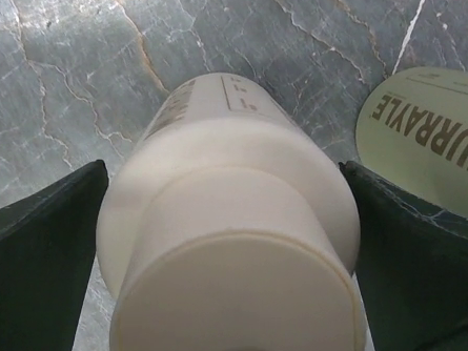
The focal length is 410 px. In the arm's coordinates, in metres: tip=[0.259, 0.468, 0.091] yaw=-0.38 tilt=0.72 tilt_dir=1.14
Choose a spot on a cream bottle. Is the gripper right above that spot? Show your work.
Cream bottle: at (231, 223)
Going straight down, the gripper lands at: (221, 174)
Error right in the image ≈ -0.001 m
Error up in the image ≈ 0.014 m (measured parallel to the ground, though from here the point appears below the landing spot)
Image right, in the arm's axes = (cos(yaw), sin(yaw)) = (cos(-0.38), sin(-0.38)) = (0.929, -0.371)
Image up, in the arm's axes = (-sin(yaw), cos(yaw)) = (0.371, 0.929)
Move = error right × image right + error up × image up = -0.001 × (0.929, -0.371) + 0.014 × (0.371, 0.929) = (0.004, 0.013) m
Goal = tip + move = (0.259, 0.468) + (0.004, 0.013) = (0.263, 0.481) m
Distance to move = √(0.004² + 0.013²) = 0.014 m
Lined up (within 0.02 m)? 0.014 < 0.02, so yes
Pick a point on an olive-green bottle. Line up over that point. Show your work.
Olive-green bottle: at (463, 148)
Going straight down, the gripper lands at: (221, 174)
Error right in the image ≈ 0.079 m
Error up in the image ≈ 0.012 m
Image right, in the arm's axes = (cos(yaw), sin(yaw)) = (cos(-0.38), sin(-0.38)) = (0.929, -0.371)
Image up, in the arm's axes = (-sin(yaw), cos(yaw)) = (0.371, 0.929)
Move = error right × image right + error up × image up = 0.079 × (0.929, -0.371) + 0.012 × (0.371, 0.929) = (0.078, -0.018) m
Goal = tip + move = (0.259, 0.468) + (0.078, -0.018) = (0.337, 0.450) m
Distance to move = √(0.078² + (-0.018)²) = 0.080 m
Already lined up (within 0.02 m)? 0.080 ≥ 0.02, so no
